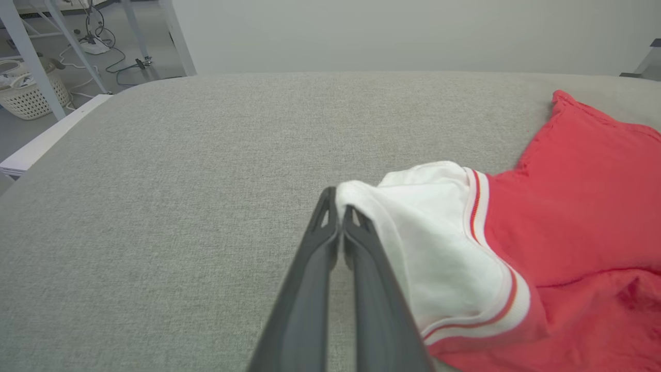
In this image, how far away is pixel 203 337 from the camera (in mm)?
151

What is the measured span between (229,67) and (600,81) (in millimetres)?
758

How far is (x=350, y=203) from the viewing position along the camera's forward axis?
8.9cm

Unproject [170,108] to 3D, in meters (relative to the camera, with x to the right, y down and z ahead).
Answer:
(-0.207, -0.090, 0.323)

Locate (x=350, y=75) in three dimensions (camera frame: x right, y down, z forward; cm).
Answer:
(3.3, -16.0, 39.4)

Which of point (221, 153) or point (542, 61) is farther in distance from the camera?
point (542, 61)

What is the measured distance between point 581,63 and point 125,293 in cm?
99.1

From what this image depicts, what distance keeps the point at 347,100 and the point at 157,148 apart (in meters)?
0.23

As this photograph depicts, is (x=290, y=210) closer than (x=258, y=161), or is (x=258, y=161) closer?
(x=290, y=210)

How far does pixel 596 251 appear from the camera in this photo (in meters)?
0.17

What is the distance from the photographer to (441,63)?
24.61 inches

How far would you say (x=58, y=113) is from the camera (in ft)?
2.68

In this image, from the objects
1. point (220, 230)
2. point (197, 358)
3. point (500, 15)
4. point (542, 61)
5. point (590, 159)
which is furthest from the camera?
point (542, 61)

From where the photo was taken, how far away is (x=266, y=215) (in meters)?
0.20

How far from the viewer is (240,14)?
1.807 ft

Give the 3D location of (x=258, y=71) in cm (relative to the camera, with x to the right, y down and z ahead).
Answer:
(-18.3, -27.4, 64.3)

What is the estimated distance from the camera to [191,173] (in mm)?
236

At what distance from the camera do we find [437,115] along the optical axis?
11.80 inches

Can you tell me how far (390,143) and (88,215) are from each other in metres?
0.28

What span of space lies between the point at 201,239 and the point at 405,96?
0.950ft

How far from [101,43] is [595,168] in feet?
7.24

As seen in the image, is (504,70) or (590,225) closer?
(590,225)

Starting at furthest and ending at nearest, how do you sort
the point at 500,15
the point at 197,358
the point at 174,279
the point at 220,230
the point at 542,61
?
the point at 542,61 > the point at 500,15 > the point at 220,230 > the point at 174,279 > the point at 197,358
